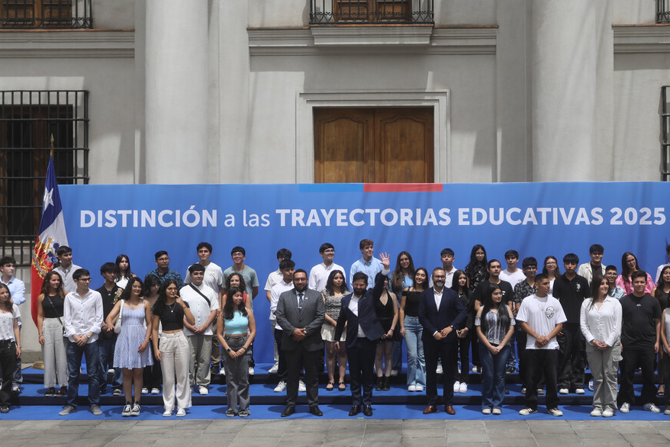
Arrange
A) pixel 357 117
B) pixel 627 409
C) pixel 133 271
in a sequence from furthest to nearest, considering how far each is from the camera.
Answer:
pixel 357 117, pixel 133 271, pixel 627 409

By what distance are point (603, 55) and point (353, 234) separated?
5.73 meters

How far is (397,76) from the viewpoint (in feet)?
50.7

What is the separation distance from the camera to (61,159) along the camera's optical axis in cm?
1585

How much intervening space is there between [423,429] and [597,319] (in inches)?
103

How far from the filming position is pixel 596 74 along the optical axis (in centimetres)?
1469

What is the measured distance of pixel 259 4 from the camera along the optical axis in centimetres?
1556

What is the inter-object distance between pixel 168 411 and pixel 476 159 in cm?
715

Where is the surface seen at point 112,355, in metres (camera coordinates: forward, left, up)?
(11.95, 3.00, -1.78)

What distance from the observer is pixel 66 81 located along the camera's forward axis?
1583 cm

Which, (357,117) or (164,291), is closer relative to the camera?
(164,291)

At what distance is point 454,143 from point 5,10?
8.50 meters

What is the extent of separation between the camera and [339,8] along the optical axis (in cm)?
1552

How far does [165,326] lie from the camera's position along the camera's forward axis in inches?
442

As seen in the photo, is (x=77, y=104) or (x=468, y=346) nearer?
(x=468, y=346)

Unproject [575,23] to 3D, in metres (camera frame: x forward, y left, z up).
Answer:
(14.14, -3.98, 3.32)

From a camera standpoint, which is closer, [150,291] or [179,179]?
[150,291]

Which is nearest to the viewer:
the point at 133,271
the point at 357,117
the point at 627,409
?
the point at 627,409

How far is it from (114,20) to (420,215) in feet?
22.7

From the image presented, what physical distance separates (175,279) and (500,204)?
4815 mm

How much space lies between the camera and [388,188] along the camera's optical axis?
42.6 ft

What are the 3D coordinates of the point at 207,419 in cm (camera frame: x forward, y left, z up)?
(1104, 160, -246)

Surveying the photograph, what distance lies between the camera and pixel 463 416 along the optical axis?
1090cm
